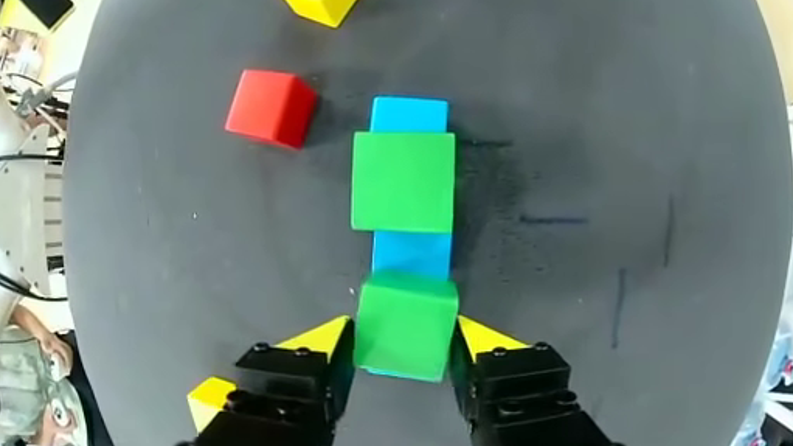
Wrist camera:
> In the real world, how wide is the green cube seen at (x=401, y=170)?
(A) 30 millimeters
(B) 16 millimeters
A
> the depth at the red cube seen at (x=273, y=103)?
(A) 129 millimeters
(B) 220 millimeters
A
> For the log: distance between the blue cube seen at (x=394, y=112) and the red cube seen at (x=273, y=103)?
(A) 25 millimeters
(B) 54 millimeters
B
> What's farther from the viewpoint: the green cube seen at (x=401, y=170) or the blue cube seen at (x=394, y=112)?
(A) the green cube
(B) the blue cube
B
